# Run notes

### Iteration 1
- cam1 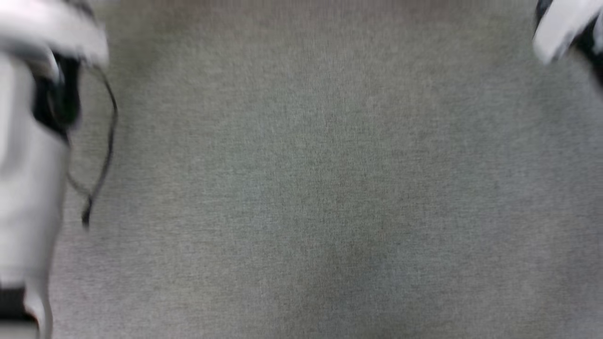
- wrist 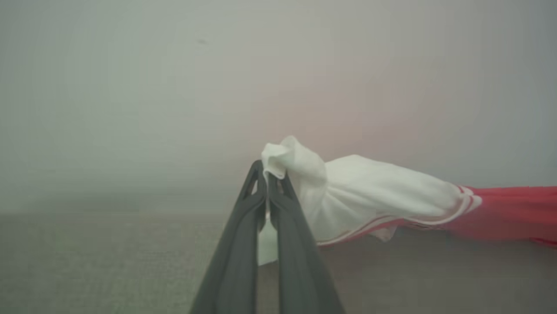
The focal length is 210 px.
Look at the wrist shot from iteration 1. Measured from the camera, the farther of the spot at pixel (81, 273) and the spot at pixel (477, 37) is the spot at pixel (477, 37).

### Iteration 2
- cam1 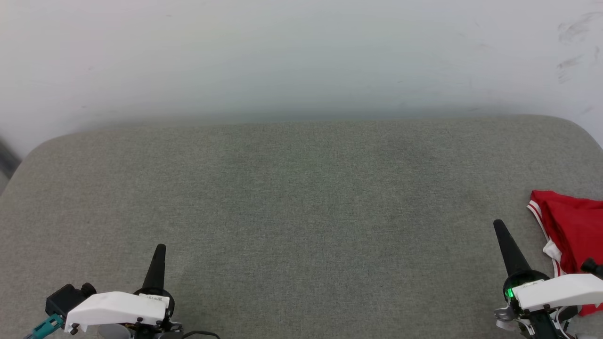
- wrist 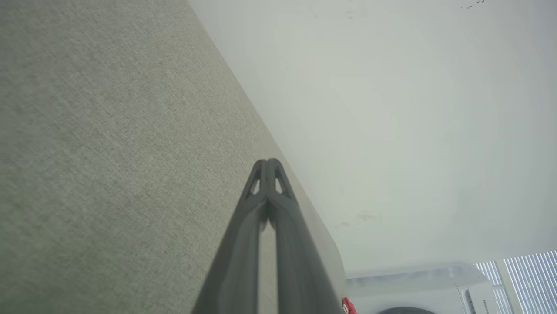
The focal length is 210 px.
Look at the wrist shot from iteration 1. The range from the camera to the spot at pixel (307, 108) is 343 millimetres.
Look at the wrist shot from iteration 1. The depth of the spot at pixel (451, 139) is 386 millimetres.
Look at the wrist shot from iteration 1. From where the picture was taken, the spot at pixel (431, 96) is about 343 millimetres away.
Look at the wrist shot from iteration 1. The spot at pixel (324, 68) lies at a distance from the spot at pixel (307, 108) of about 65 millimetres.
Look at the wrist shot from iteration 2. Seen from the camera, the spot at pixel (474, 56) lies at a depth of 521 millimetres.
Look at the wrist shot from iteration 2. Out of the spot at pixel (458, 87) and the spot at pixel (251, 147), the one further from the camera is the spot at pixel (458, 87).
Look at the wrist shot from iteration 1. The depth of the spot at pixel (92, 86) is 310 millimetres.
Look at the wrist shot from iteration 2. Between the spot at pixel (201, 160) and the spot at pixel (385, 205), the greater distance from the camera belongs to the spot at pixel (385, 205).
